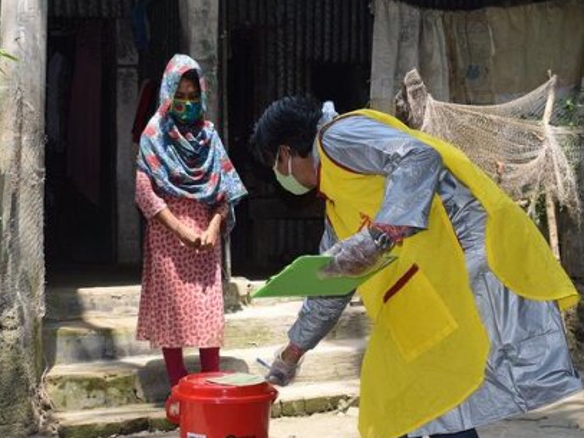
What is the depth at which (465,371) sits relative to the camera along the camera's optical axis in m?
2.63

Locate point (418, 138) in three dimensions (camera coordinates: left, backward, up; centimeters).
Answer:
(-34, -264, 22)

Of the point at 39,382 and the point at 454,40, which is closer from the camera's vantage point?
the point at 39,382

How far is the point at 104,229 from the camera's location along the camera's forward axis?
9.21 m

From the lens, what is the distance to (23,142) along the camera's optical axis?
5.11m

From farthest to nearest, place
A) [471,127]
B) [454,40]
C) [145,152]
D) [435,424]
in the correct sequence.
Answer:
1. [454,40]
2. [471,127]
3. [145,152]
4. [435,424]

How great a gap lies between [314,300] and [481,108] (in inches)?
167

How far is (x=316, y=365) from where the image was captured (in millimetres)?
5994

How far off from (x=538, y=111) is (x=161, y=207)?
11.3ft

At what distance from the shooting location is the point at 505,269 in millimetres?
2696

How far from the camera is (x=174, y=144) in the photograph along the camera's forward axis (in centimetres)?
517

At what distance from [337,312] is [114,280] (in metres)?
4.66

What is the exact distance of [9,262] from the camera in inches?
200

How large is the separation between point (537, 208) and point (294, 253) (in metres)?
2.89

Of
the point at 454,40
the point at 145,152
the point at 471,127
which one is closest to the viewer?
the point at 145,152

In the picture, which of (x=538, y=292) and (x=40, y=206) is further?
(x=40, y=206)

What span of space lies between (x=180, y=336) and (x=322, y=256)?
8.71 ft

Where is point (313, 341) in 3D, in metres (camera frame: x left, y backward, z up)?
(-0.06, -2.95, -0.37)

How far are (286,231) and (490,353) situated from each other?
22.0 feet

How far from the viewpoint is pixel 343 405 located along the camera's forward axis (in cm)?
558

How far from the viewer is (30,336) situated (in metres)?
5.12

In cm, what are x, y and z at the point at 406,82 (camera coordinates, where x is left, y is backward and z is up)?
(-79, -678, 94)

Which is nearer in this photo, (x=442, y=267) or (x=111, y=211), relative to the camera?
(x=442, y=267)
